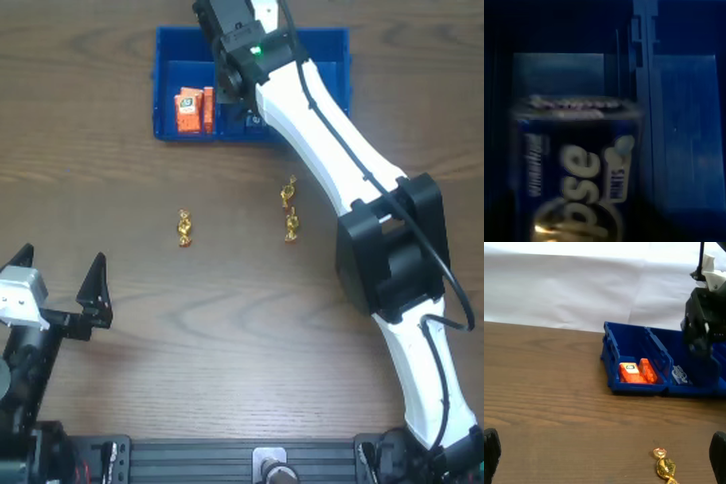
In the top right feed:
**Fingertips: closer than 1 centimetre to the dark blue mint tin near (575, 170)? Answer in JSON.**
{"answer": false}

